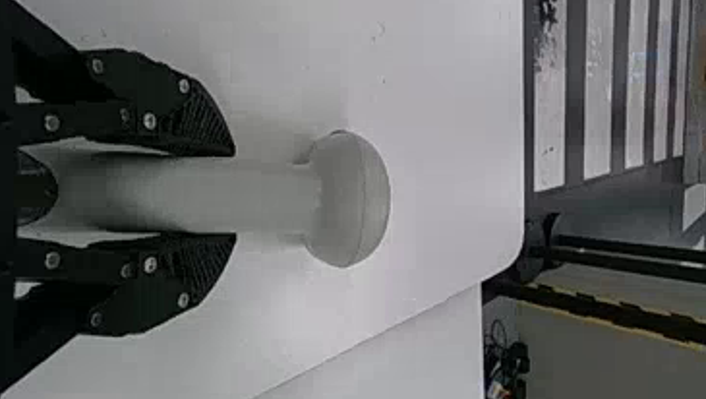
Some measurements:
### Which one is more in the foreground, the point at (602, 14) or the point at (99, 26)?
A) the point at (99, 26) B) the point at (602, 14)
A

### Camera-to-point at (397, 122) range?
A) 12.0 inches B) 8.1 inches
A

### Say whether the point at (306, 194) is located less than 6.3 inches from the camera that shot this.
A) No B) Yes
A

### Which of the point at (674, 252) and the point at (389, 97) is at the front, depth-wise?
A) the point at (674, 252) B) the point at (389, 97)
B

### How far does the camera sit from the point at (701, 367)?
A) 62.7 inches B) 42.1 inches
A

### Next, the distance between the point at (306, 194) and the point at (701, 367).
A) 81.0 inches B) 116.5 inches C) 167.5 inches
A

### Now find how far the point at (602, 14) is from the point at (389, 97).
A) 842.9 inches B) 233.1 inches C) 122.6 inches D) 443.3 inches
C

